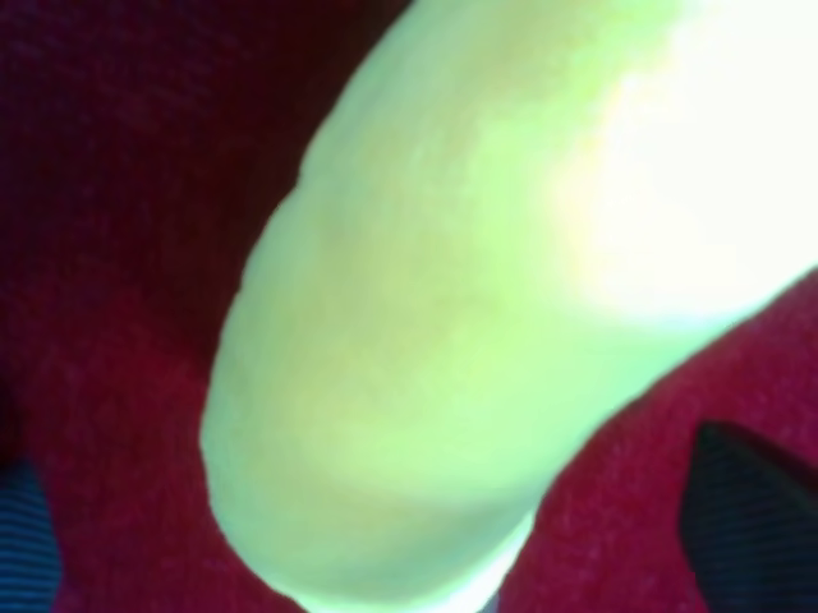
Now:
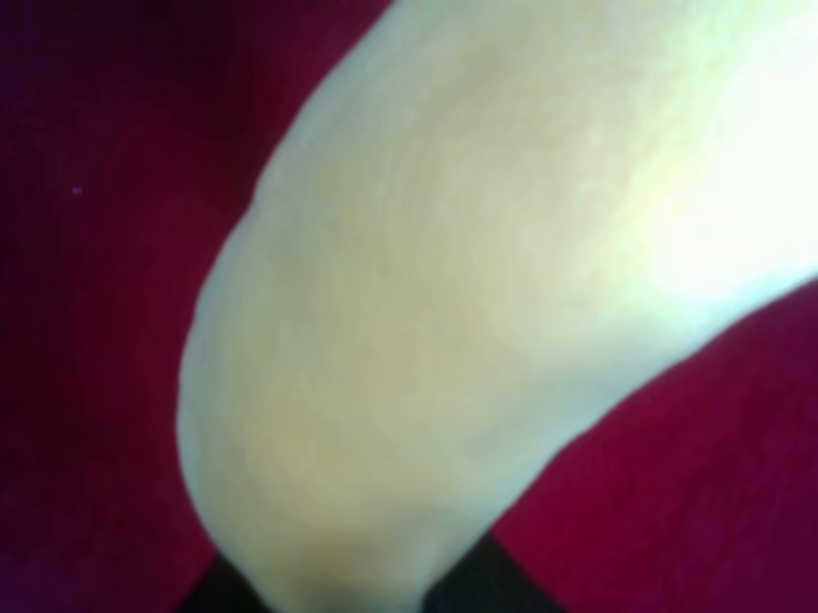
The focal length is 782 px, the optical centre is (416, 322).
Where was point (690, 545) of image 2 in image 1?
out of view
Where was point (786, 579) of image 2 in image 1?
out of view
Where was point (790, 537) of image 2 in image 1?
out of view
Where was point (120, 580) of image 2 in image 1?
out of view
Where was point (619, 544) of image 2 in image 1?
out of view
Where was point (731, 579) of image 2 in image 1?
out of view
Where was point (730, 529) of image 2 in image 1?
out of view
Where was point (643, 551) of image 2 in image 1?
out of view
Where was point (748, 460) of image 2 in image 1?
out of view
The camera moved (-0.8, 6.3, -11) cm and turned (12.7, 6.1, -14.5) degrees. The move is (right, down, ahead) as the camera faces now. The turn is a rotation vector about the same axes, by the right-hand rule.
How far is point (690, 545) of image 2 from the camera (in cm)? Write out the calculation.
Same point in image 1: out of view, so can't triangulate
Depth by eye ≈ 29.2 cm
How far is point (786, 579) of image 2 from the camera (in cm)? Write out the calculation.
Same point in image 1: out of view, so can't triangulate
Depth by eye ≈ 30.3 cm
